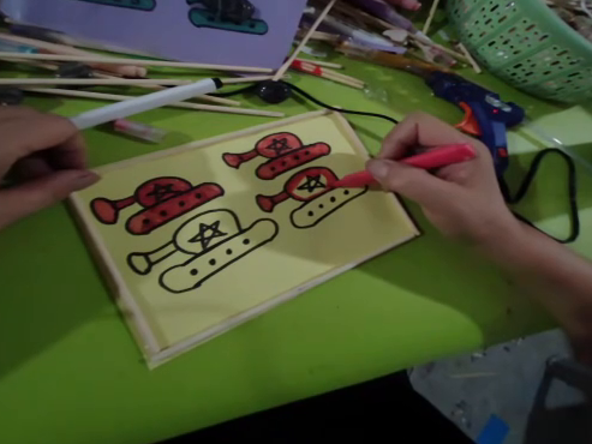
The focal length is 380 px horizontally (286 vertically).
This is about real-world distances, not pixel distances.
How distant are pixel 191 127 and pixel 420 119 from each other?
0.505 ft

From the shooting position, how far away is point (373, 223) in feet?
0.921

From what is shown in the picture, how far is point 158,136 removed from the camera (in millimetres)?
245

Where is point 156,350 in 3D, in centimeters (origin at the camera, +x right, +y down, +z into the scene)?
(-7.2, 8.5, 24.3)

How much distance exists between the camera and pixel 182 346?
0.246 m

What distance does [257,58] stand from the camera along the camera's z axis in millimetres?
258

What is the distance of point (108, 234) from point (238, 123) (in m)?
0.122

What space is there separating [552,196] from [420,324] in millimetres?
199

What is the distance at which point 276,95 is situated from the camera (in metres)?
0.270

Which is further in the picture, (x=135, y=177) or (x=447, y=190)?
(x=135, y=177)

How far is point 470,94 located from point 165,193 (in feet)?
0.888

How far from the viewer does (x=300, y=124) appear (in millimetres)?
276

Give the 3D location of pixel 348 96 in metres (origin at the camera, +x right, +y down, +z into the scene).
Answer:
(0.043, -0.136, 0.289)

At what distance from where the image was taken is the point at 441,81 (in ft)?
0.959

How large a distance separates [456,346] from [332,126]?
0.740ft

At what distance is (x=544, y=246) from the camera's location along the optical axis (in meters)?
0.249

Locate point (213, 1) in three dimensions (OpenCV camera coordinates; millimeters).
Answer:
(-59, -196, 222)

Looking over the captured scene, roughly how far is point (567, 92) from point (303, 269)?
321 millimetres

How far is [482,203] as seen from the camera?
8.66 inches
